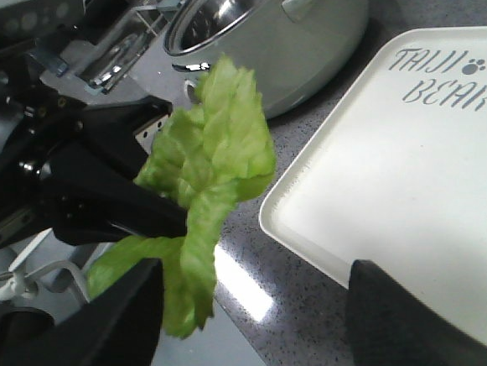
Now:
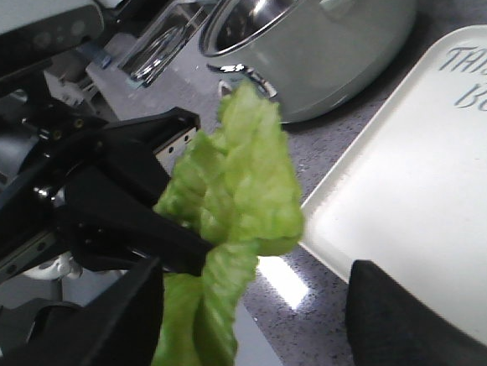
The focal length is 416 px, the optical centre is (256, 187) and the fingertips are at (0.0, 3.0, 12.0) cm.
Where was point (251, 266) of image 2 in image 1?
[232, 200]
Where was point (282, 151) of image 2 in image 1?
[257, 110]
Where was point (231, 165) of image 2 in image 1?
[210, 131]
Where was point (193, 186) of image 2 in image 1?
[171, 158]
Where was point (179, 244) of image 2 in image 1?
[159, 211]
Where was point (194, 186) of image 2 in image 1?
[173, 158]
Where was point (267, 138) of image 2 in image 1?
[244, 101]
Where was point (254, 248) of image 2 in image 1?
[234, 185]
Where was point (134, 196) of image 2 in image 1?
[115, 170]
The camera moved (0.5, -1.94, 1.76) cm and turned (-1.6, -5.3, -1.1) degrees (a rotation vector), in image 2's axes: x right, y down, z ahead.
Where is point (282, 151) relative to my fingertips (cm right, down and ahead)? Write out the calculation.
Same point in image 1: (257, 110)
Lens distortion: small
Corrected for the turn = (257, 110) rotated by (1.6, 5.3, 1.1) degrees = (297, 98)
Disparity in y = 98 − 151 = -53 px
Pixels from centre = 98 − 187 = -89 px
Depth = (focal length × move down − pixels from centre × move ahead) / disparity = (416 × (-1.94) − (-89) × 1.76) / (-53) = (-807.04 − (-156.64)) / (-53) = -650.4 / (-53) = 12.3 cm
Right of the camera = (x − centre x) × depth / focal length = (282 − 256) × 12.3 / 416 = 0.8 cm
Down from the camera = (y − centre y) × depth / focal length = (151 − 187) × 12.3 / 416 = -1.1 cm
From the fingertips = (right, down, depth) − fingertips = (0.8, -1.1, 12.3) − (0.0, 3.0, 12.0) = (0.8, -4.1, 0.3) cm
Between the fingers? no
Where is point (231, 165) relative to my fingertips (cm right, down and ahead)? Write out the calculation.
Same point in image 1: (210, 131)
Lens distortion: small
Corrected for the turn = (210, 131) rotated by (1.6, 5.3, 1.1) degrees = (250, 119)
Disparity in y = 119 − 165 = -46 px
Pixels from centre = 119 − 187 = -68 px
Depth = (focal length × move down − pixels from centre × move ahead) / disparity = (416 × (-1.94) − (-68) × 1.76) / (-46) = (-807.04 − (-119.68)) / (-46) = -687.36 / (-46) = 14.9 cm
Right of the camera = (x − centre x) × depth / focal length = (231 − 256) × 14.9 / 416 = -0.9 cm
Down from the camera = (y − centre y) × depth / focal length = (165 − 187) × 14.9 / 416 = -0.8 cm
From the fingertips = (right, down, depth) − fingertips = (-0.9, -0.8, 14.9) − (0.0, 3.0, 12.0) = (-0.9, -3.8, 2.9) cm
Between the fingers? no
